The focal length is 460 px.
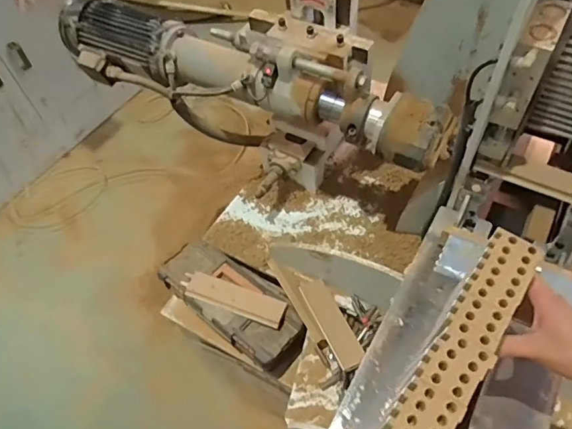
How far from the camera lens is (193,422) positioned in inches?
48.82

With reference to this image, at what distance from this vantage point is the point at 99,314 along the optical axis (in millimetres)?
1446

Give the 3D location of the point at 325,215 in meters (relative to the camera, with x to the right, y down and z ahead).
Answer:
(0.080, 0.001, 0.918)

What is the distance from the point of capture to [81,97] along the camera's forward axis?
178.6cm

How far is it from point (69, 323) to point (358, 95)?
117.0 cm

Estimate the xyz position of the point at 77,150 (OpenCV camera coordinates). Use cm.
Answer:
(-80.8, -24.9, 185.0)

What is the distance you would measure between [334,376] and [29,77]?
4.856 ft

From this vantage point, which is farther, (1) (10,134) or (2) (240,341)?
(1) (10,134)

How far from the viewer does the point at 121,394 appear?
4.236 feet

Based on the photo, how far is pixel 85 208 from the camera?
1.737m

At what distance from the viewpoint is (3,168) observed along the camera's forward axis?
1.661 m

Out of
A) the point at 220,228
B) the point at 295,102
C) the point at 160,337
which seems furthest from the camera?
the point at 160,337

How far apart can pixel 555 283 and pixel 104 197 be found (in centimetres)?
158.5

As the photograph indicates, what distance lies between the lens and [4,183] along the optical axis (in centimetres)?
167.7

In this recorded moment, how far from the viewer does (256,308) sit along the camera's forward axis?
77.4 cm

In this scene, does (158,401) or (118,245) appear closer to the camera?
(158,401)

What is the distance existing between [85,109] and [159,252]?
2.206 ft

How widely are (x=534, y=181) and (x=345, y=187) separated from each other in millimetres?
386

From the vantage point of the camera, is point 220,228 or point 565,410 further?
point 220,228

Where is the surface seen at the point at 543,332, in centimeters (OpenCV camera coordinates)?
(23.9, 11.0, 41.5)

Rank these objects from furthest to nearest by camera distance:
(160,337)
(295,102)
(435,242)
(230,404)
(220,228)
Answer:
(160,337)
(230,404)
(220,228)
(295,102)
(435,242)

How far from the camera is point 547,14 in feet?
1.736

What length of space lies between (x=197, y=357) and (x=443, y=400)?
1.064 meters
